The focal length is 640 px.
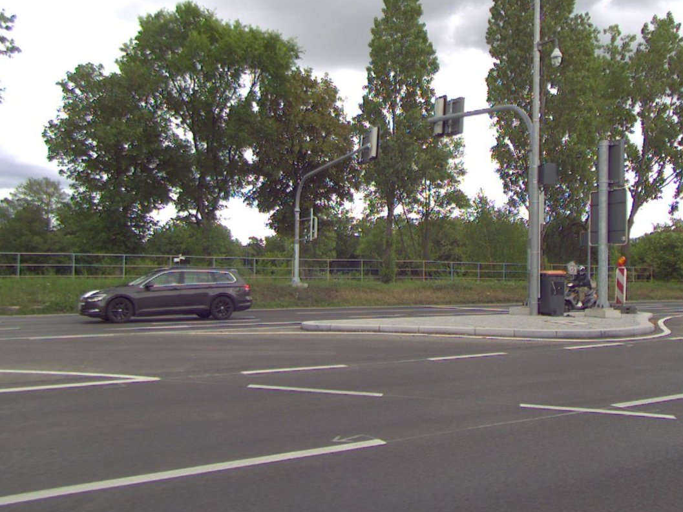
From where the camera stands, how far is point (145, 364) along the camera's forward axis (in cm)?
861

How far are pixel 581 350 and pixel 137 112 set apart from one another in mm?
24313

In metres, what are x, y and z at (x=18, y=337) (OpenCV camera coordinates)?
(-6.17, 1.50, 12.18)

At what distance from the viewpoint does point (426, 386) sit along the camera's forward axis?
752 centimetres

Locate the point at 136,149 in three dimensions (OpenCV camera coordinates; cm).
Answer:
(-940, -472, 2932)

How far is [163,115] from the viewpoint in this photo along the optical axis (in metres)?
29.4

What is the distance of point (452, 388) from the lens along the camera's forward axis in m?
7.45

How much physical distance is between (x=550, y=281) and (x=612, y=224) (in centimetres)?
218

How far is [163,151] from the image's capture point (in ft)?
99.9

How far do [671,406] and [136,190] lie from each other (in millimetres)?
28755

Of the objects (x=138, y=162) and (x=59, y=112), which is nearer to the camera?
(x=59, y=112)

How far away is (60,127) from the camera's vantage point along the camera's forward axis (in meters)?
29.5

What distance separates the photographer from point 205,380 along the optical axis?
7608 mm

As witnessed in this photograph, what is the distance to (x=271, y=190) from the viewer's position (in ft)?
123

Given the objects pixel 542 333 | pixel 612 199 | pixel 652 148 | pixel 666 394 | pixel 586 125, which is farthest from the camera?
pixel 652 148

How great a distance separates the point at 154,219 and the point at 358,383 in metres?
27.2

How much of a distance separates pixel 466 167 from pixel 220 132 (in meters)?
15.9

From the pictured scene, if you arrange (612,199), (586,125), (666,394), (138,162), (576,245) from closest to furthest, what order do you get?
(666,394) < (612,199) < (138,162) < (586,125) < (576,245)

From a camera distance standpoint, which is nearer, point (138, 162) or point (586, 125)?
point (138, 162)

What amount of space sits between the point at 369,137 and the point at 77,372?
18.0m

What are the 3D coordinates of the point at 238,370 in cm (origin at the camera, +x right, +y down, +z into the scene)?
(-133, 142, 822)

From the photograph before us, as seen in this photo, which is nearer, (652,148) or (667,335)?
(667,335)

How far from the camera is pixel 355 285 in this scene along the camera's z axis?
99.2ft
